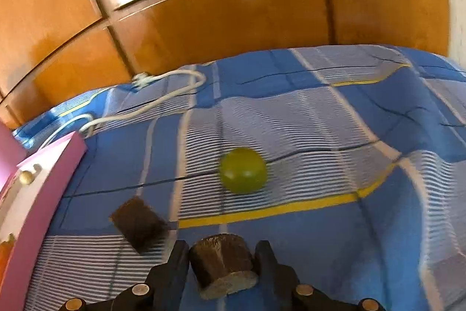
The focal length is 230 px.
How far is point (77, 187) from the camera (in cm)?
22.5
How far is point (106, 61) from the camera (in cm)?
35.0
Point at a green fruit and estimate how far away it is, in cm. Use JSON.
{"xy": [244, 170], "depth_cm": 14.6}
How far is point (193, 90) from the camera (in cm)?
28.5
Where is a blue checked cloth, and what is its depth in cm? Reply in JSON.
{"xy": [391, 196], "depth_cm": 11.6}
